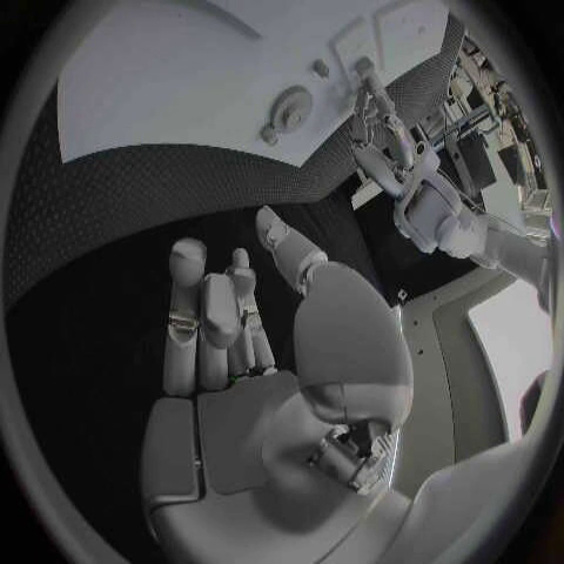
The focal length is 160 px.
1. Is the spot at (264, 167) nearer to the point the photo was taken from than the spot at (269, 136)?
no
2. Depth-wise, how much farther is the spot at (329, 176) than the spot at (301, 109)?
about 0.328 meters
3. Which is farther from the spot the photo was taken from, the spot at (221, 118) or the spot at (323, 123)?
the spot at (323, 123)
